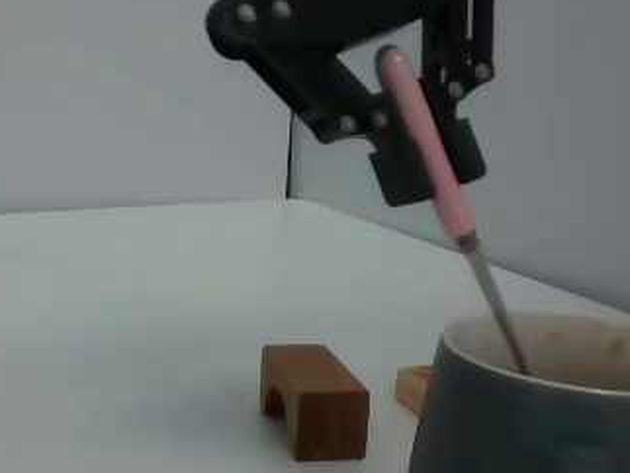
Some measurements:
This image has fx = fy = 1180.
Query: how far pixel <0, 458> from the pink spoon at <429, 155>
Result: About 21.4 cm
Query: How far into the scene is pixel <255, 4>, counting from the camera?
Result: About 33.7 cm
Query: Which sits in front relative to the camera, pixel <0, 458> or pixel <157, 20>?
Result: Pixel <0, 458>
Query: Can you see whether the pink spoon at <429, 155> or pixel <300, 214> is farther from the camera?
Result: Pixel <300, 214>
Query: What's the depth of pixel <423, 262> in this frame?
Result: About 83.7 cm
Query: At what distance from the camera does pixel <204, 122> appear?
Result: About 96.3 cm
Query: Camera distance of pixel <243, 18>?
Result: About 33.7 cm
Query: Pixel <204, 122> to pixel <300, 214>, how far?
Result: About 10.9 cm
